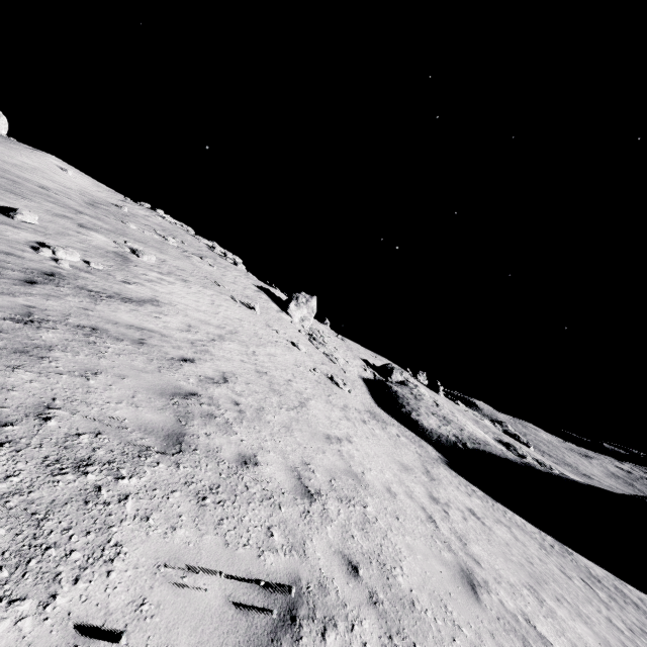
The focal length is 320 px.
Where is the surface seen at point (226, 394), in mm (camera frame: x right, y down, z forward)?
(-2196, 1621, 7359)

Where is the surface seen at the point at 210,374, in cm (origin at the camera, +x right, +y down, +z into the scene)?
(-283, 128, 811)

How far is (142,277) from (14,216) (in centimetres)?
451

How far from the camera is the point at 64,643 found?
183 centimetres

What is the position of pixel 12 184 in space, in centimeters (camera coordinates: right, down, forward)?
(-1556, -696, 1619)

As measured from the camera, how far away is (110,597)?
2.17m

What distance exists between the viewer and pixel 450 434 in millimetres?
22672

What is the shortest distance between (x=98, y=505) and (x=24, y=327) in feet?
13.5

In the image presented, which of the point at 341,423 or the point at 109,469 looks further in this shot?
the point at 341,423

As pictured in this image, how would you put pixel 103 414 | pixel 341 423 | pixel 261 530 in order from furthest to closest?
pixel 341 423 → pixel 103 414 → pixel 261 530

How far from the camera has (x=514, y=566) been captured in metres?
7.69

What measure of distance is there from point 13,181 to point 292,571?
76.2 feet

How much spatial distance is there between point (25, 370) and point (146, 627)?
351 cm

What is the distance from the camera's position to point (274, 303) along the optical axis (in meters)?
31.1

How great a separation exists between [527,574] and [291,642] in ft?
26.3

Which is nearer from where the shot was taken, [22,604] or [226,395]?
[22,604]

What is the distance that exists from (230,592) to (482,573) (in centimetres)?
559

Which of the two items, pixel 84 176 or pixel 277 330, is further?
pixel 84 176

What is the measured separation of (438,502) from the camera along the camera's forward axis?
30.3 feet

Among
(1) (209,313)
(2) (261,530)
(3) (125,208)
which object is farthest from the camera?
(3) (125,208)

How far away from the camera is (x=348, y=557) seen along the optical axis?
407 cm

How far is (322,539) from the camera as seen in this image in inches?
163

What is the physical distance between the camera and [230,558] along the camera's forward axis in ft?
9.99
